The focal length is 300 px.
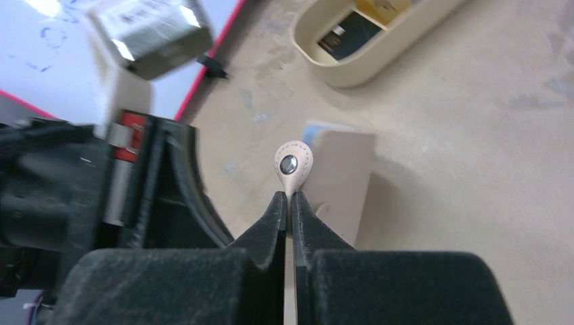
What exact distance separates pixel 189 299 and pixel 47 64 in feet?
1.556

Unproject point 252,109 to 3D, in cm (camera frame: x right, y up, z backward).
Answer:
(-4.8, 6.9, -35.1)

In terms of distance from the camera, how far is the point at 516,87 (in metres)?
0.222

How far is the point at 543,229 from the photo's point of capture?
18.4 cm

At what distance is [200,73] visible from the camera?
38.7 cm

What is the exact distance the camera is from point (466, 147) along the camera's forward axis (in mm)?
223

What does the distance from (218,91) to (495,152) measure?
1.053ft

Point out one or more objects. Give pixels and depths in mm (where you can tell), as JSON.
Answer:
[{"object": "yellow tray", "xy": [352, 71], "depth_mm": 264}, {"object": "round snap button", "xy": [292, 164], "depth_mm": 140}, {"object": "black card", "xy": [348, 34], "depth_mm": 313}, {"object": "tan panel", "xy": [342, 176]}]

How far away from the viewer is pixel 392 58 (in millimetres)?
272

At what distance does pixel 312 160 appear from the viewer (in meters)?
0.144

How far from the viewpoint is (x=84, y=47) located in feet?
1.221

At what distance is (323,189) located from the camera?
6.27 inches

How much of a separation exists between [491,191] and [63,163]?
25.5 cm

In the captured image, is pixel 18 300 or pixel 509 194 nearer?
pixel 509 194

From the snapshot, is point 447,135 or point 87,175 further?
point 447,135

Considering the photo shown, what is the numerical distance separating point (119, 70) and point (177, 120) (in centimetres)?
26.9

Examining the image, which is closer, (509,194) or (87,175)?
(87,175)

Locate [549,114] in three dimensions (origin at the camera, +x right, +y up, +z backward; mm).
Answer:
(182, 38, -206)
